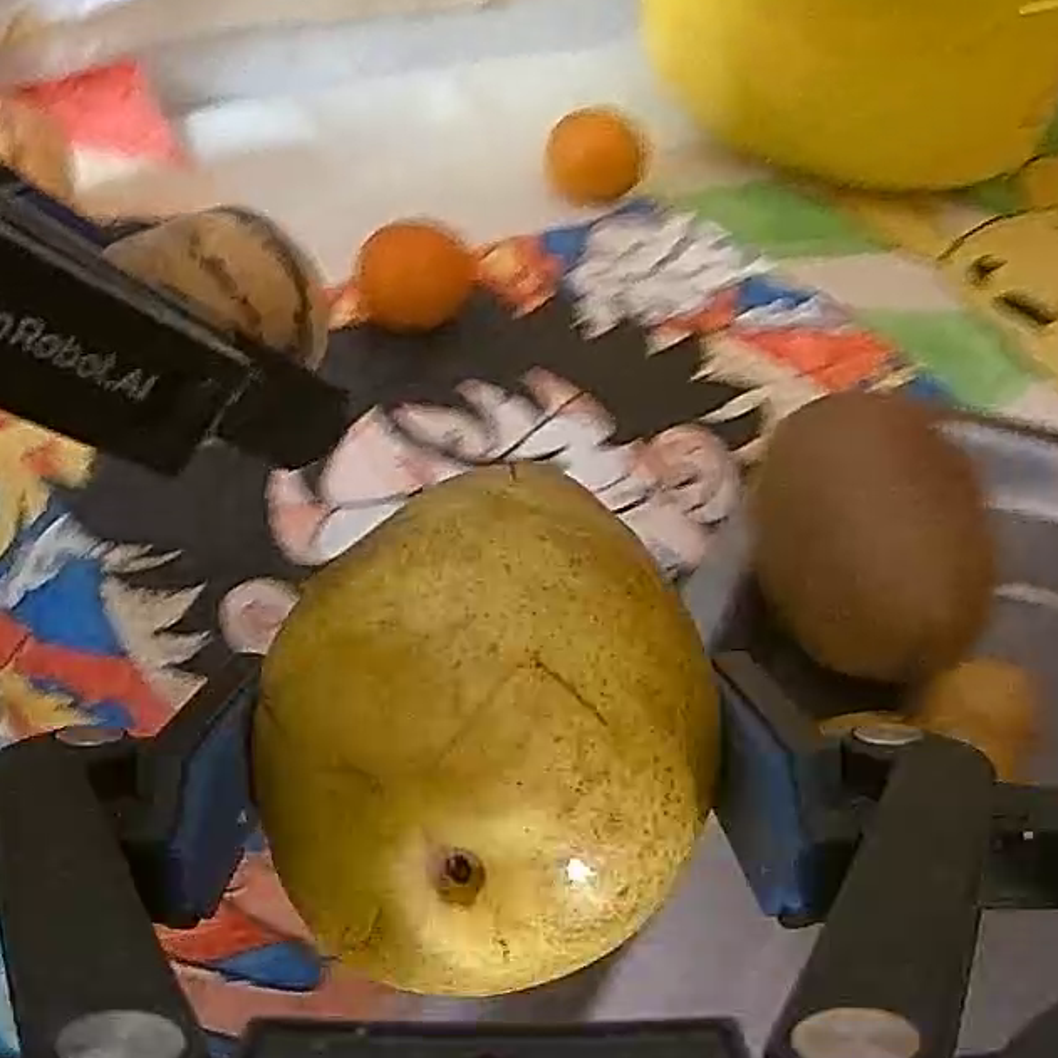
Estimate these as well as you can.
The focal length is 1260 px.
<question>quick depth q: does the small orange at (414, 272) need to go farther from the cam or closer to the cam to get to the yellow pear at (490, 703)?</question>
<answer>closer</answer>
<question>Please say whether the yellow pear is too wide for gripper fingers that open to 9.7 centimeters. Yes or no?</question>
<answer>no</answer>
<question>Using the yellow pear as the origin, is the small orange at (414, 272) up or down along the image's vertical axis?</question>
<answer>up</answer>
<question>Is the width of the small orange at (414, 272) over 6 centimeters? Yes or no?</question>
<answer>no</answer>
